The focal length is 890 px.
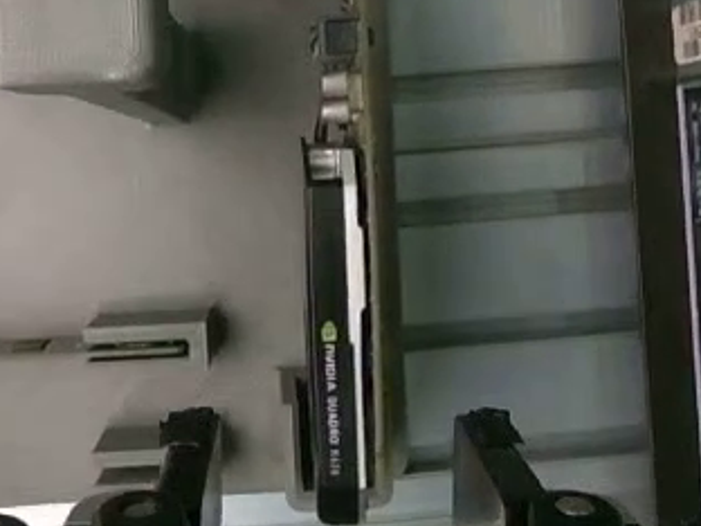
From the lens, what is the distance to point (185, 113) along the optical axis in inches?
10.13

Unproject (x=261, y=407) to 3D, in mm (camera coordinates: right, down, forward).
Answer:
(-28, 45, 286)

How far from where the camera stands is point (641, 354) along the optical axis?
0.30 meters

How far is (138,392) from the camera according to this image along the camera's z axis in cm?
28.2

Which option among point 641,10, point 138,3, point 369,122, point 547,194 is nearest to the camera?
point 138,3

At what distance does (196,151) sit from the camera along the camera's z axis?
27.5 centimetres

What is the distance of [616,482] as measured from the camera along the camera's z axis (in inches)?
11.92

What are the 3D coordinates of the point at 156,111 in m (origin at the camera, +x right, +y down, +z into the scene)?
(-0.047, -0.037, 0.209)

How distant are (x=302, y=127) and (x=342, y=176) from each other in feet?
0.26

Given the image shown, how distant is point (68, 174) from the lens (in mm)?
272

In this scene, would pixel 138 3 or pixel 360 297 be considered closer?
pixel 138 3

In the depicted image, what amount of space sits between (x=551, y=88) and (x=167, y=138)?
0.407 ft

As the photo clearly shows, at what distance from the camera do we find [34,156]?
0.887ft

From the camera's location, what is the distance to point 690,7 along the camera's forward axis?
25.4 cm

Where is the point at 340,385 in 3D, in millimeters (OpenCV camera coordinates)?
(-3, 28, 210)

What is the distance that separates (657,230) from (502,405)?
75 millimetres

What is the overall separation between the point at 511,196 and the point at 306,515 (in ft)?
0.40

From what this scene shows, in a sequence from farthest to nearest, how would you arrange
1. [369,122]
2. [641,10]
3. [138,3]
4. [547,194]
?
1. [547,194]
2. [641,10]
3. [369,122]
4. [138,3]

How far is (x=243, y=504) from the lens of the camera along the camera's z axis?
0.970 ft

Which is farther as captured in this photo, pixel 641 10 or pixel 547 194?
pixel 547 194

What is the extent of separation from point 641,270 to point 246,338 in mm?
123

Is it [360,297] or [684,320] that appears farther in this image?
[684,320]

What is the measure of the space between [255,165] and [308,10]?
0.05 meters
